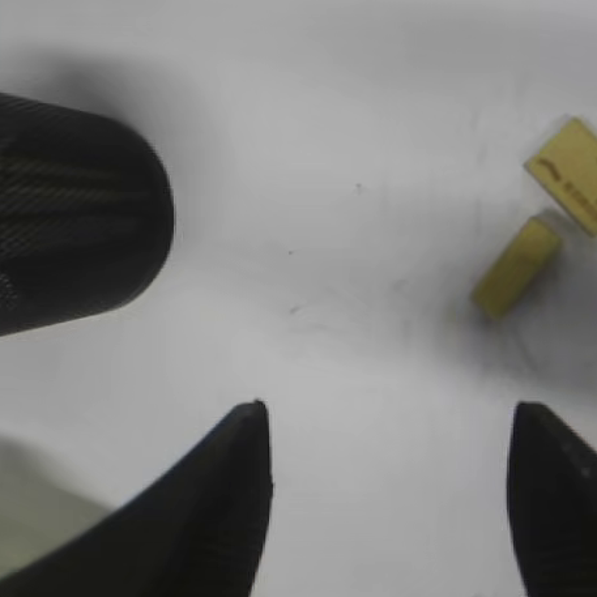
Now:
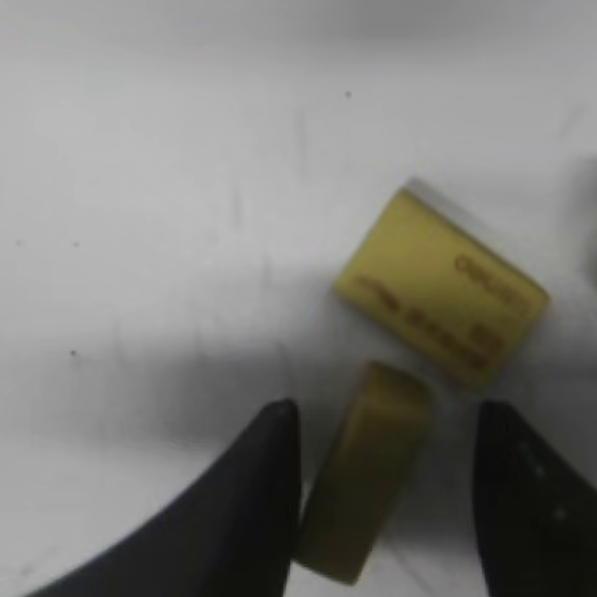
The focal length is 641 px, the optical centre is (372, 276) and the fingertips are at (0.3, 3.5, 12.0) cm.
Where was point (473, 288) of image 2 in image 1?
out of view
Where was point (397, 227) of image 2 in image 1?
[568, 135]
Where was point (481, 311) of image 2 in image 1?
out of view
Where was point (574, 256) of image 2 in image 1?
out of view
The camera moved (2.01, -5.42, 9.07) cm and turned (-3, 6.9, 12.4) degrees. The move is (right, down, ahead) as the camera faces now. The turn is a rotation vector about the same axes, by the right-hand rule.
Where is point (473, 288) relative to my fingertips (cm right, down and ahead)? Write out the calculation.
In image 1: out of view, so can't triangulate
Depth ≈ 10.6 cm
Right of the camera = (x − centre x) × depth ÷ focal length = (473 − 372) × 10.6 ÷ 641 = 1.7 cm
Down from the camera = (y − centre y) × depth ÷ focal length = (288 − 276) × 10.6 ÷ 641 = 0.2 cm
Offset = (right, down, depth) − fingertips = (1.7, 0.2, 10.6) − (0.3, 3.5, 12.0) = (1.4, -3.3, -1.4) cm
Between the fingers? no
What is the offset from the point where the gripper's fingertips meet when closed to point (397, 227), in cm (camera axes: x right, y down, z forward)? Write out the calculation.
In image 1: (568, 135)
Lens distortion: small
With the camera's turn undone = (568, 135) rotated by (3, -6.9, -12.4) degrees = (451, 73)
Disparity in y = 73 − 227 = -154 px
Pixels from centre = 73 − 276 = -203 px
Depth = (focal length × move down − pixels from centre × move ahead) ÷ disparity = (641 × (-5.42) − (-203) × 9.07) ÷ (-154) = (-3474.22 − (-1841.21)) ÷ (-154) = -1633.01 ÷ (-154) = 10.6 cm
Right of the camera = (x − centre x) × depth ÷ focal length = (397 − 372) × 10.6 ÷ 641 = 0.4 cm
Down from the camera = (y − centre y) × depth ÷ focal length = (227 − 276) × 10.6 ÷ 641 = -0.8 cm
Offset = (right, down, depth) − fingertips = (0.4, -0.8, 10.6) − (0.3, 3.5, 12.0) = (0.1, -4.3, -1.4) cm
Between the fingers? no
